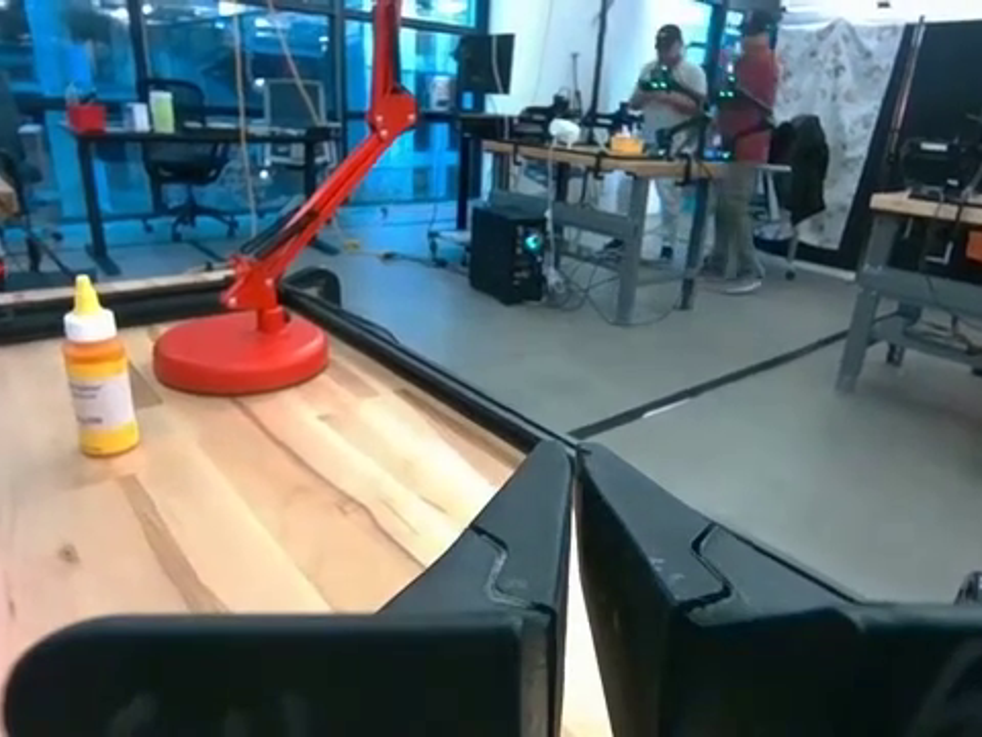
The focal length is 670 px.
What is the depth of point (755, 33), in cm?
335.0
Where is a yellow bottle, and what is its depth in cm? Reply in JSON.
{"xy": [95, 347], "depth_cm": 42.4}
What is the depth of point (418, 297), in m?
3.234
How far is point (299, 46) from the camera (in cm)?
361.5
